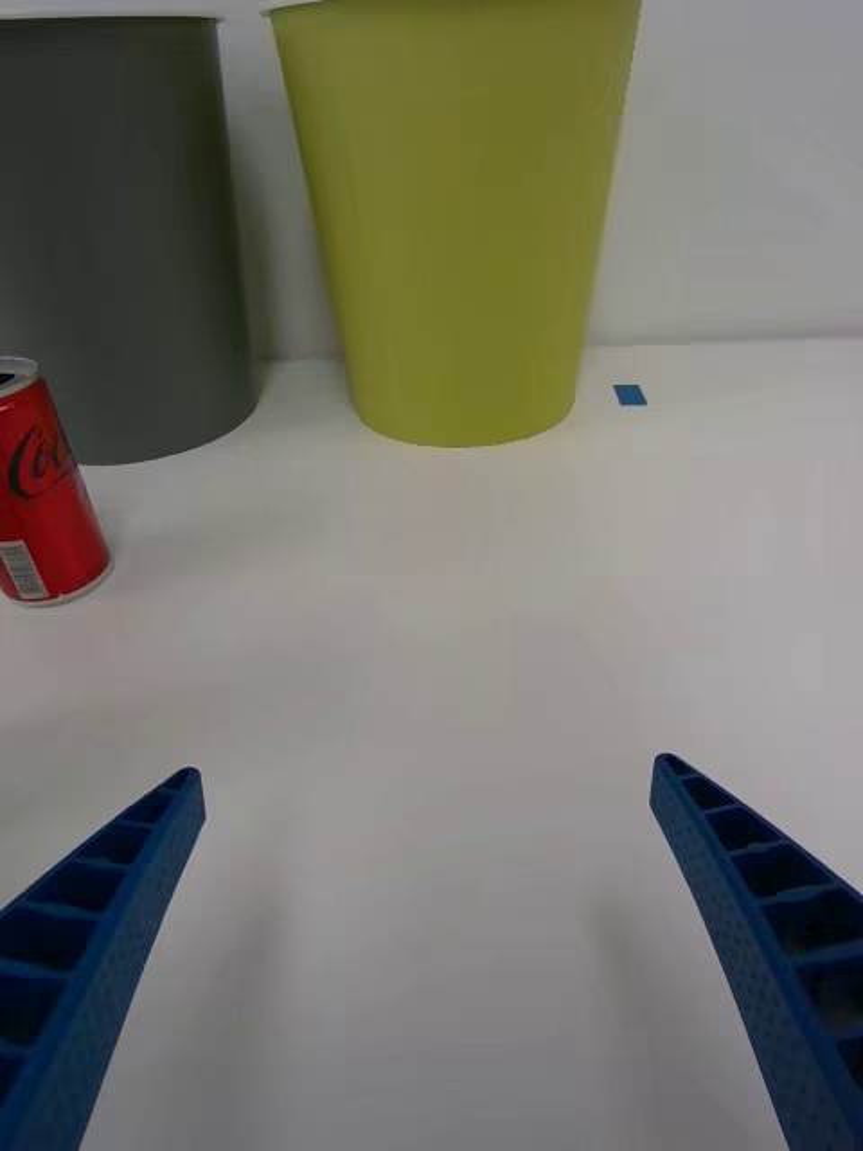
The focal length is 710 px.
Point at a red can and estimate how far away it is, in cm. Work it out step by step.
Position in the image: (45, 484)
Edges: (54, 405), (54, 601)
Span in the image = 601 - 405 = 196 px
Real span ≈ 9.1 cm
Distance = focal length · real span / span in the image = 710 · 9.1 / 196 = 33.0 cm
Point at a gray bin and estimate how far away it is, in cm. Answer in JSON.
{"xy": [117, 236], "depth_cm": 37.8}
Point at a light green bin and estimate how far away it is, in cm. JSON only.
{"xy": [461, 218], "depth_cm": 36.3}
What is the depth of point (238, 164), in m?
0.506
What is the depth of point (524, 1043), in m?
0.180
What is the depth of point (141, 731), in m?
0.271
